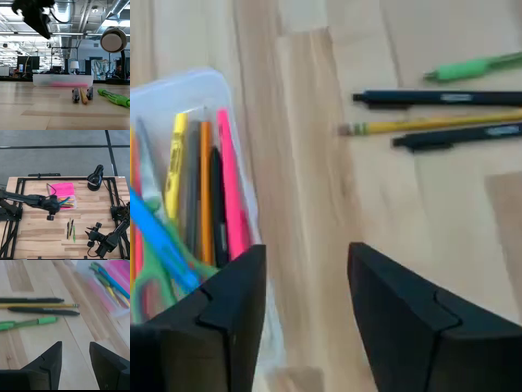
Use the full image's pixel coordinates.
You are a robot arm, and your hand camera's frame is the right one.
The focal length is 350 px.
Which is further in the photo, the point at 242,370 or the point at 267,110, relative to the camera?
the point at 267,110

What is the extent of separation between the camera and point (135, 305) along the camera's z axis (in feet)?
0.747

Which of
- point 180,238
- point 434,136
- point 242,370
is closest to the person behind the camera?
point 242,370

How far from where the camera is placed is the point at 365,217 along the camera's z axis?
26.4cm

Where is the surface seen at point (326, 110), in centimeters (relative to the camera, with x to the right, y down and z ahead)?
(0.0, -6.8, 28.4)

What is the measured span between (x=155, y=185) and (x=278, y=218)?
0.100m

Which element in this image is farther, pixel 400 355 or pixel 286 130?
pixel 286 130

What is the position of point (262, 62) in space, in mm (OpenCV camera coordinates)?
(-55, -113, 296)

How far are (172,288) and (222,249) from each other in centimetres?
4.4

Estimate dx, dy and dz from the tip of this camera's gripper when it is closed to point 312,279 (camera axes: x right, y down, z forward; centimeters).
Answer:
(-0.5, 4.0, 14.6)

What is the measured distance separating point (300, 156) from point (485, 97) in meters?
0.141

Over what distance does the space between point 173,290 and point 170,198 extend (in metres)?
0.070

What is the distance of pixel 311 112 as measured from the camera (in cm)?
28.4

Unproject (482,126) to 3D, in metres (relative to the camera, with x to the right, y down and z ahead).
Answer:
(0.111, -0.050, 0.270)

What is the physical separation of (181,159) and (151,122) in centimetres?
4.9

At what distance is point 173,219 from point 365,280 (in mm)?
203

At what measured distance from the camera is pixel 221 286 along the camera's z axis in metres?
0.073

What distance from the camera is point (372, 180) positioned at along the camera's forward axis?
0.269 metres

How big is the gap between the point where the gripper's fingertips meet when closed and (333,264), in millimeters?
150

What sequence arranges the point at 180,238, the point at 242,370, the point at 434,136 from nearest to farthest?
the point at 242,370 → the point at 180,238 → the point at 434,136

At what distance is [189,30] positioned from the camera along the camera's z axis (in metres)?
0.308

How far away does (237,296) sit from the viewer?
6.8cm

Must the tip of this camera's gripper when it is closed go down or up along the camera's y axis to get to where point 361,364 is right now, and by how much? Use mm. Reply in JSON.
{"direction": "down", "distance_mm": 93}

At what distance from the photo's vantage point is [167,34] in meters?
0.309

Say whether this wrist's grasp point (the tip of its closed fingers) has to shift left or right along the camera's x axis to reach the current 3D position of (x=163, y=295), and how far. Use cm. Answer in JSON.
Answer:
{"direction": "left", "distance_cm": 10.7}

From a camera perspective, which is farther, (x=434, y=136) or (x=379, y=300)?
(x=434, y=136)

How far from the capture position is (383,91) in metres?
0.276
